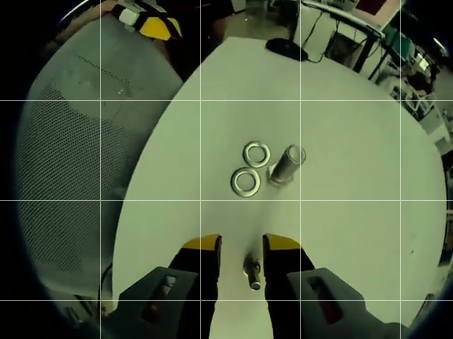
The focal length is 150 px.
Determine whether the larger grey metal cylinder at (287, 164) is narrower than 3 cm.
Yes
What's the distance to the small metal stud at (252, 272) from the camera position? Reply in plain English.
Approximately 11.6 cm.
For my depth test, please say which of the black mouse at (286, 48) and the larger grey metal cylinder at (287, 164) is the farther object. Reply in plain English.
The black mouse is the farther one.
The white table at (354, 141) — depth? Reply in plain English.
I'd estimate 19.8 cm.
